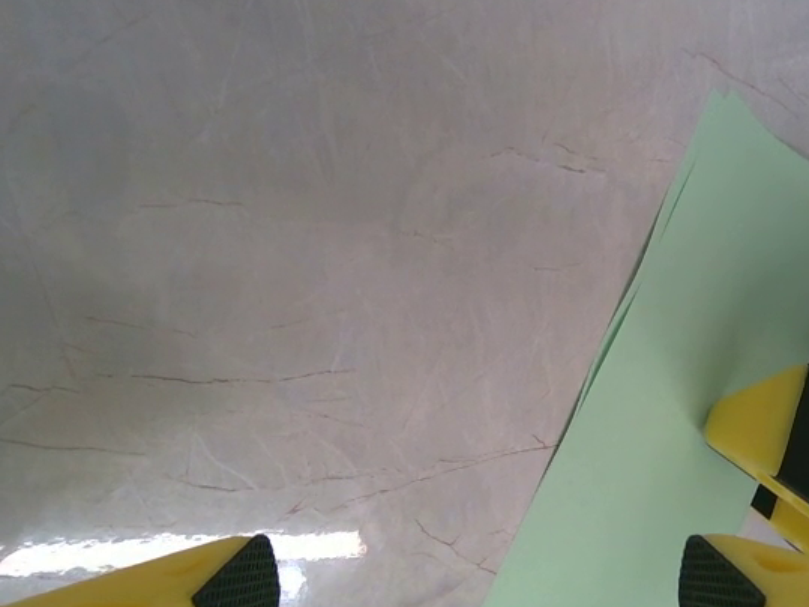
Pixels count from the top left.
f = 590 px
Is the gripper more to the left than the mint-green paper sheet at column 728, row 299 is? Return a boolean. True
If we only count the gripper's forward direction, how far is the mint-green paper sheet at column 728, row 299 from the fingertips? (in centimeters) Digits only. 13.4
